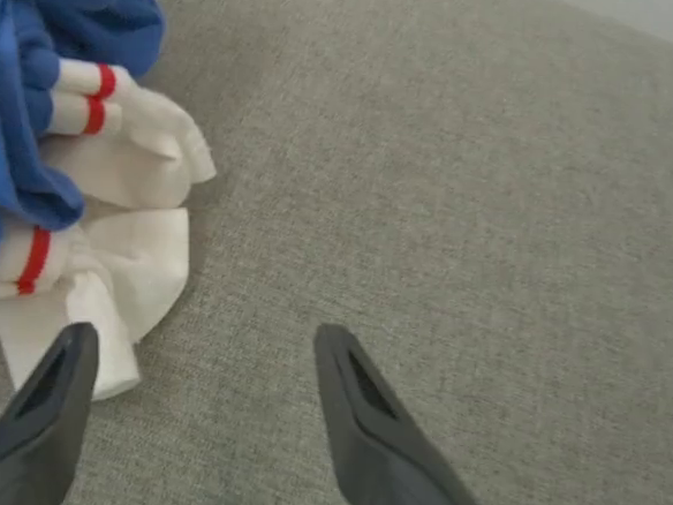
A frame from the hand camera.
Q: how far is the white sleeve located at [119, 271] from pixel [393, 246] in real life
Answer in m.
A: 0.101
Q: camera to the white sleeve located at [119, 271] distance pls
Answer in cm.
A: 15.4
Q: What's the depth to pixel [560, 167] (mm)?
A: 271
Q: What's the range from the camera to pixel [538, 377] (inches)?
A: 8.3
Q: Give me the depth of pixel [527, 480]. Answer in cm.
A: 19.1
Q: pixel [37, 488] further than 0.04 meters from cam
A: yes
